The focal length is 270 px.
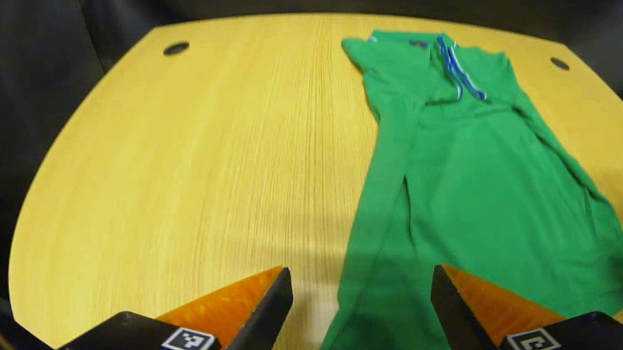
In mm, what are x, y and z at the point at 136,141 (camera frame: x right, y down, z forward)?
(-225, -36, 288)

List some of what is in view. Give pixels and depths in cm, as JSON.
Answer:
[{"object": "wooden table", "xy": [206, 167], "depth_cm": 25.9}, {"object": "green polo shirt", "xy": [476, 185], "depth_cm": 21.9}]

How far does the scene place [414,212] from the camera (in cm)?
21.4

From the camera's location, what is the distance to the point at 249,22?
45.6 centimetres

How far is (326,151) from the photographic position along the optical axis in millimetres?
259

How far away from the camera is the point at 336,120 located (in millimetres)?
281

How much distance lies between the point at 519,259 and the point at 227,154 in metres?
0.299

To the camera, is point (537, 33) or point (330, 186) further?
point (537, 33)

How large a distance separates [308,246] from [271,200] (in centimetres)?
5.6

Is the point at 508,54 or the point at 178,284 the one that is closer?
the point at 178,284

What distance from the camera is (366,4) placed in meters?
0.429

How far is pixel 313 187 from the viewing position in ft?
0.784

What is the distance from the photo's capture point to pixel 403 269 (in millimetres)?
190

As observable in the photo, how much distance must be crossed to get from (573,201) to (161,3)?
833 mm

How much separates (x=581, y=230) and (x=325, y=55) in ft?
1.384

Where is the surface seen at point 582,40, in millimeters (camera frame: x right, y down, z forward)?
(657, -355, 318)

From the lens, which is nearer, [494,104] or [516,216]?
[516,216]

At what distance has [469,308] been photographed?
86mm
